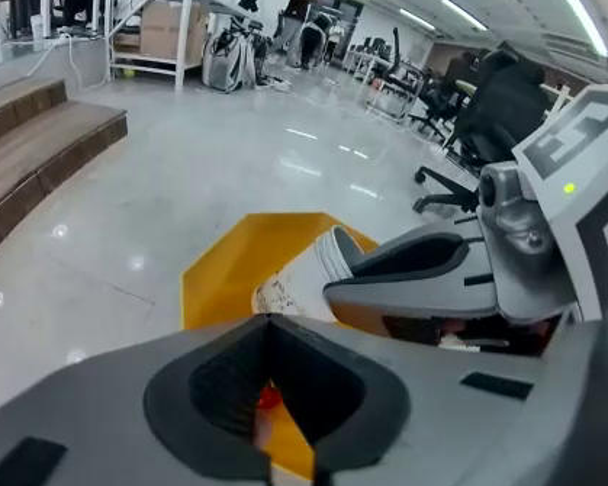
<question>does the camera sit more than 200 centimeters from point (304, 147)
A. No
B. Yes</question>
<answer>A</answer>
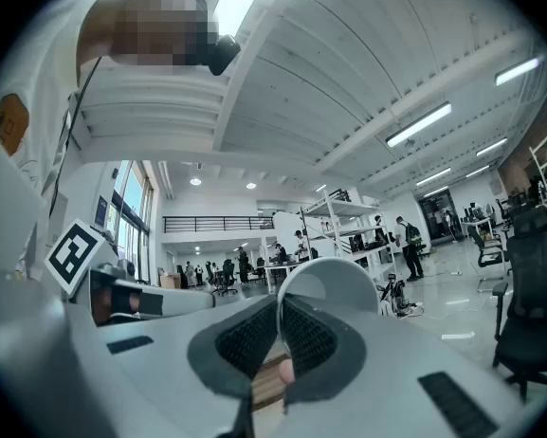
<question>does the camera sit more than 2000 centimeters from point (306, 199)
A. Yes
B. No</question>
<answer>B</answer>
